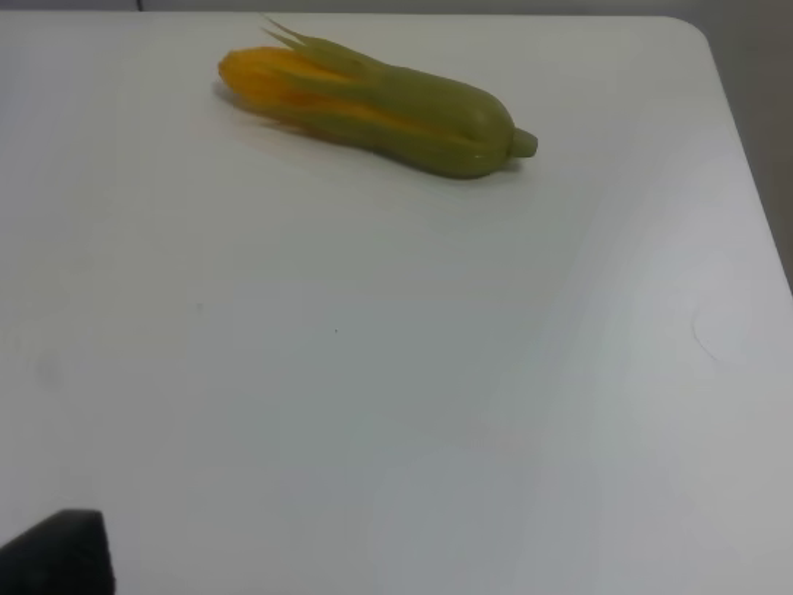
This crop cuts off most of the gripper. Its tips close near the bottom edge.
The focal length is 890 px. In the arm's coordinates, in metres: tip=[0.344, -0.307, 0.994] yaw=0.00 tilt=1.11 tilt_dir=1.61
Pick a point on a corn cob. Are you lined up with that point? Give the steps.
Corn cob: pixel (381, 110)
Where the gripper would land if lowered straight down: below the image
Offset right in the image ≈ -0.056 m
Offset up in the image ≈ 0.392 m
Image right, in the arm's axes = (cos(yaw), sin(yaw)) = (cos(0.00), sin(0.00)) = (1.000, 0.000)
Image up, in the arm's axes = (-sin(yaw), cos(yaw)) = (0.000, 1.000)
Move = offset right × image right + offset up × image up = -0.056 × (1.000, 0.000) + 0.392 × (0.000, 1.000) = (-0.056, 0.392) m
Goal = tip + move = (0.344, -0.307) + (-0.056, 0.392) = (0.288, 0.085) m
Length of the move = √((-0.056)² + 0.392²) = 0.396 m
Lined up (within 0.02 m)? 0.396 ≥ 0.02, so no
